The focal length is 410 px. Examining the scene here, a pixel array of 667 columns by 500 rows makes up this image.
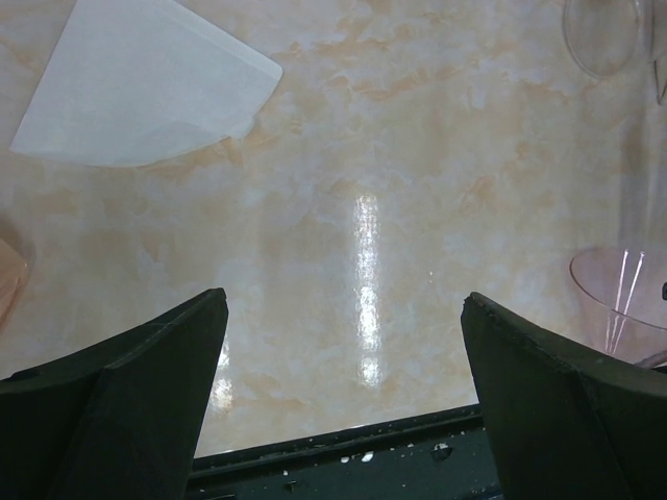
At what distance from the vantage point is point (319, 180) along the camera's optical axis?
0.277 meters

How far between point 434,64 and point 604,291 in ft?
0.845

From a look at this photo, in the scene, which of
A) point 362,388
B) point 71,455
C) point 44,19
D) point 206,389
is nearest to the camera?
point 71,455

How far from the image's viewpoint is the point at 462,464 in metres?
0.334

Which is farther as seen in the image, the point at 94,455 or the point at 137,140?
the point at 137,140

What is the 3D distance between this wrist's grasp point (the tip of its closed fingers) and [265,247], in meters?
0.132

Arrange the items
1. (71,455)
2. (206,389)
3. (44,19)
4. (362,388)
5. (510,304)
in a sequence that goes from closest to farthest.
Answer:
1. (71,455)
2. (206,389)
3. (44,19)
4. (362,388)
5. (510,304)

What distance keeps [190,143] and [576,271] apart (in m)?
0.331

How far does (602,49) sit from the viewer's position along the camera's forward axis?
1.124ft

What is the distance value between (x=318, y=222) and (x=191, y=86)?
0.115m

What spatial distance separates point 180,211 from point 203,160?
3.5 cm

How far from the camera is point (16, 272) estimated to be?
213 mm

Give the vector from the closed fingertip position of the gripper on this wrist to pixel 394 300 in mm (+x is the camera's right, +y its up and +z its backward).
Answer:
(40, -18, -154)

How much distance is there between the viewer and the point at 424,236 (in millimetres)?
306

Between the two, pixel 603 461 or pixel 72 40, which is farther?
pixel 72 40

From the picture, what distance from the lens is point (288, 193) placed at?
0.271m

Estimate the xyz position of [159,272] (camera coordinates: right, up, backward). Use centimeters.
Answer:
(-11.1, -1.3, -25.1)

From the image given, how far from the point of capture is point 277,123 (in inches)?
10.41

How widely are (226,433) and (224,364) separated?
49 millimetres

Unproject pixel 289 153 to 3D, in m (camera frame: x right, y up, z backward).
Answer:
(-0.033, 0.064, -0.269)

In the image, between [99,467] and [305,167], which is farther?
[305,167]

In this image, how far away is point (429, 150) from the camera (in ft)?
0.987

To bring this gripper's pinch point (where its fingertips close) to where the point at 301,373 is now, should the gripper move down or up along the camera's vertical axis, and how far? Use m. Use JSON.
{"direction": "down", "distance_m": 0.067}

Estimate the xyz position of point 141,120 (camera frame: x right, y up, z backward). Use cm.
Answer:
(-11.6, 7.6, -23.7)

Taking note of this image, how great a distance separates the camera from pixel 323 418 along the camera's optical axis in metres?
0.295

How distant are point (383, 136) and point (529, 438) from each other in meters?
0.231

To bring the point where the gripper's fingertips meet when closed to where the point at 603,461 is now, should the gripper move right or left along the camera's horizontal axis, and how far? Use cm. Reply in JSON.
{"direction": "right", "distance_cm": 4.3}
